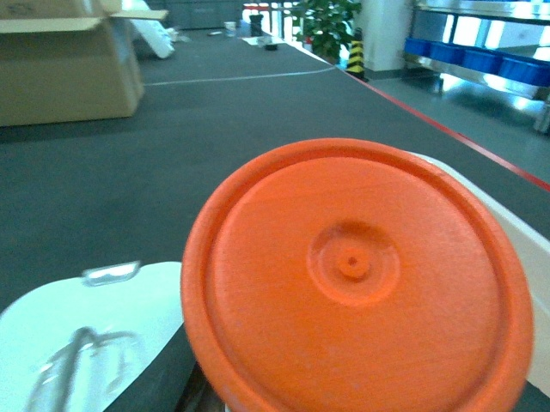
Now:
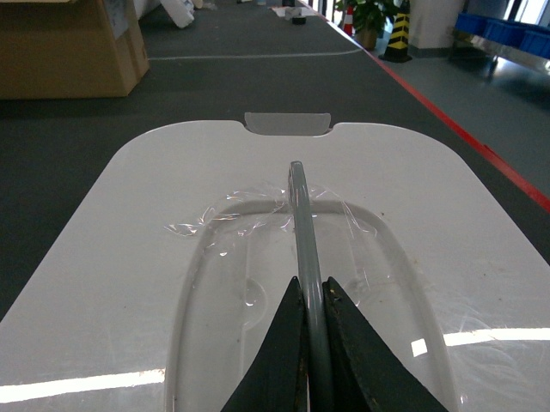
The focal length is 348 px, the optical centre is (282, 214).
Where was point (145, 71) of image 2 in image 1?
[142, 95]
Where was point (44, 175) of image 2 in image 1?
[77, 183]
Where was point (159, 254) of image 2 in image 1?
hidden
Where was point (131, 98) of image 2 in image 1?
[137, 117]
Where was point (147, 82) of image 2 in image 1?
[147, 104]
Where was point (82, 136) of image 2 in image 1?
[102, 151]
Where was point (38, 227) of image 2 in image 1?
[90, 223]
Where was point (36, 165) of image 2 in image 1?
[66, 176]
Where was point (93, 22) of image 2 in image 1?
[103, 49]
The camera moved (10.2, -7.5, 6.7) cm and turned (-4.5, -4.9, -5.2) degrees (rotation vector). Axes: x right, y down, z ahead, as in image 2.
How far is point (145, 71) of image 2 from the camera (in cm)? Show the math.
Same point in image 1: (142, 95)
Lens distortion: small
Corrected for the turn = (142, 95) rotated by (4.5, 4.9, 5.2) degrees = (184, 57)
Parallax in x = 184 - 145 = 39 px
Pixels from centre = 184 - 282 = -98 px
Depth = (focal length · move right - pixels from centre · move ahead) / parallax = (348 · 10.2 - (-98) · 6.7) / 39 = (3549.6 - (-656.6)) / 39 = 4206.2 / 39 = 107.9 cm
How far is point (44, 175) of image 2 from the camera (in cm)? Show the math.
Same point in image 1: (77, 183)
Lens distortion: small
Corrected for the turn = (77, 183) rotated by (4.5, 4.9, 5.2) degrees = (118, 141)
Parallax in x = 118 - 44 = 74 px
Pixels from centre = 118 - 282 = -164 px
Depth = (focal length · move right - pixels from centre · move ahead) / parallax = (348 · 10.2 - (-164) · 6.7) / 74 = (3549.6 - (-1098.8)) / 74 = 4648.4 / 74 = 62.8 cm
